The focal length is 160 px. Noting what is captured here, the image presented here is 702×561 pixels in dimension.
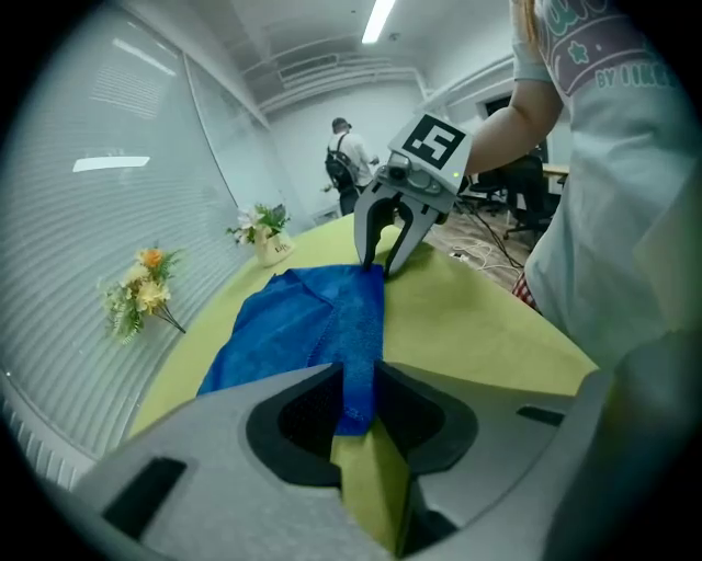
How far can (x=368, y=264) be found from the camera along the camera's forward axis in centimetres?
20.2

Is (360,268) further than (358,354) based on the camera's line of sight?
Yes

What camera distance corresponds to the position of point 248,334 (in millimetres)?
175

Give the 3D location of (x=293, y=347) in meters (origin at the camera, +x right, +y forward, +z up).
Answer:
(-0.060, 0.143, -0.062)

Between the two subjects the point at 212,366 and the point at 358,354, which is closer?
the point at 358,354

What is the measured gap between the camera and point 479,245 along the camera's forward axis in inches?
60.14

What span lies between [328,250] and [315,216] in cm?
227.6

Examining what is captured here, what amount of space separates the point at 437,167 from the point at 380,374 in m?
0.193

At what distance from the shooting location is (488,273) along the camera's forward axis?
1.197m

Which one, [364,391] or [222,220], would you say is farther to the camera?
[222,220]

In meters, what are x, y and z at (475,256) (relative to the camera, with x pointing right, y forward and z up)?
(1.159, 1.427, 0.238)

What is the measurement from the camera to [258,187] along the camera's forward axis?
1101mm

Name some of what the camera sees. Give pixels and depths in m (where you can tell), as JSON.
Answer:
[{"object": "narrow band", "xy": [357, 319]}, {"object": "small vase", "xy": [262, 241], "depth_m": 0.423}, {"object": "person", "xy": [346, 165]}]

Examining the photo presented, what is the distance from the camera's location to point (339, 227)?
0.558 metres

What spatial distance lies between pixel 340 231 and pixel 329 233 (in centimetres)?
4.8

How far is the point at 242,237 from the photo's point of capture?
40.2cm

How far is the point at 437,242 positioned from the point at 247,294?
80.96 inches

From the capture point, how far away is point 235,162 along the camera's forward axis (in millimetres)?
823
